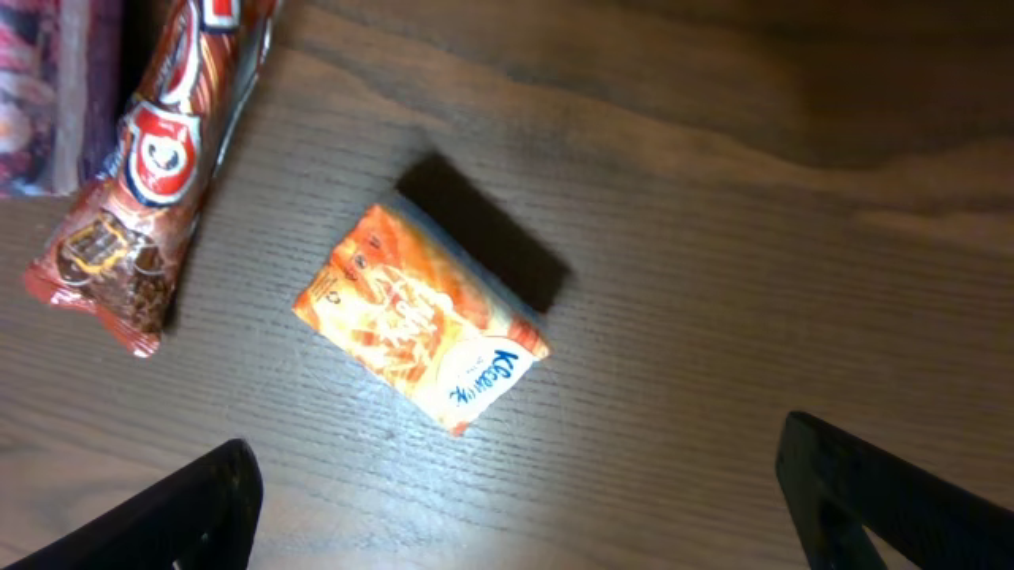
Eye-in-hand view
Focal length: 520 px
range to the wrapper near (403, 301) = 6.3 inches.
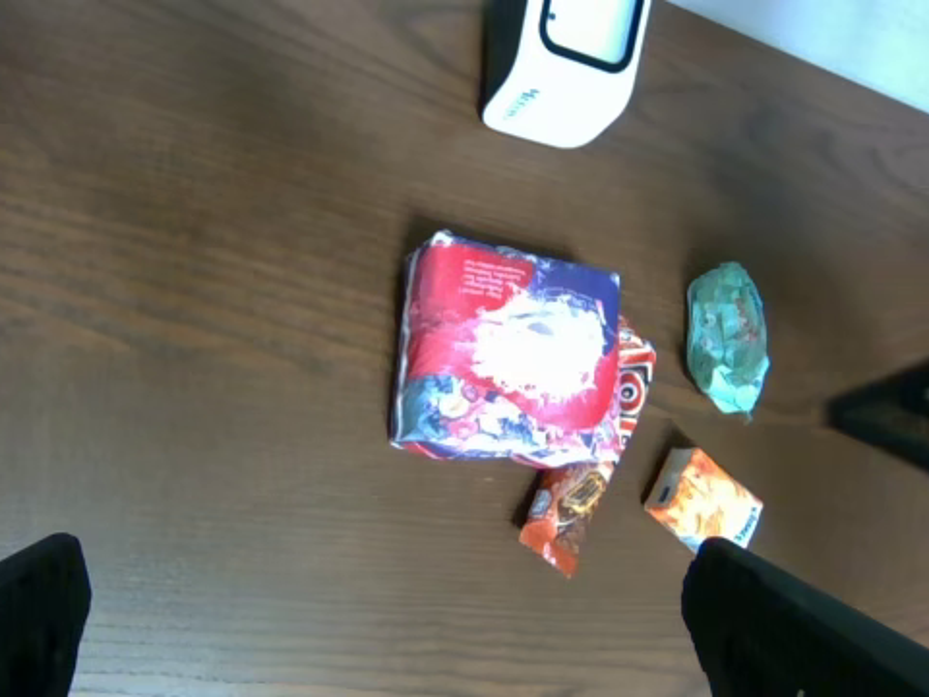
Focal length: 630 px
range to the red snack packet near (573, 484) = 15.3 inches.
